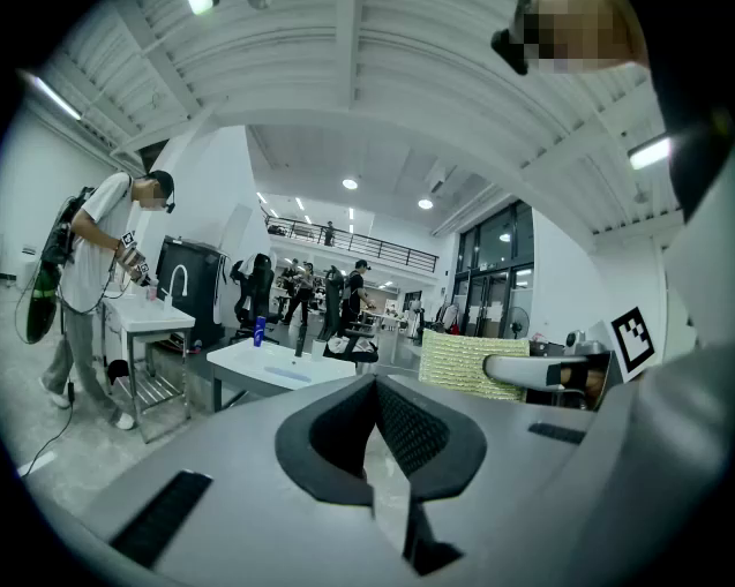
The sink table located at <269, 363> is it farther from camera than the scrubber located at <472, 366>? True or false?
true
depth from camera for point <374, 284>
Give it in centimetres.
Seen from the camera, point <374, 284> lies at a depth of 695.8 cm.
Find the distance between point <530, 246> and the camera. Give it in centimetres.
Seen from the camera, point <530, 246> lies at a depth of 306.9 cm.
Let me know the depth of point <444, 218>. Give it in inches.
In this image, the depth of point <444, 218> is roughly 243.3 in.
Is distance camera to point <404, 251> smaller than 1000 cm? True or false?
true
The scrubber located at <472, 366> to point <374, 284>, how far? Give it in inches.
The scrubber located at <472, 366> and point <374, 284> are 268.0 in apart.
